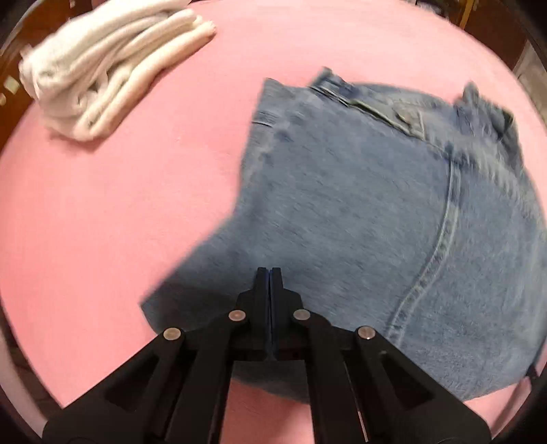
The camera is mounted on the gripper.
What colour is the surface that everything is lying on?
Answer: The surface is pink.
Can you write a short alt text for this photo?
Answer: A robot gripper reaches over a piece of blue denim clothing on a pink surface, with a folded cream cloth nearby.
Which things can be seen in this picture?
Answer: There is a blue denim garment, a folded cream cloth, a pink surface and a black gripper.
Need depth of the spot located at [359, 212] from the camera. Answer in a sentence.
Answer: It's roughly 14.3cm from the lens.
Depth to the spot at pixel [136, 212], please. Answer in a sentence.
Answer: The camera is 16.6cm from the spot at pixel [136, 212].
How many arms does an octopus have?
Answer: Eight arms
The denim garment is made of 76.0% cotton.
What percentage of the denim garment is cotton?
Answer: The denim garment is 76.0% cotton.
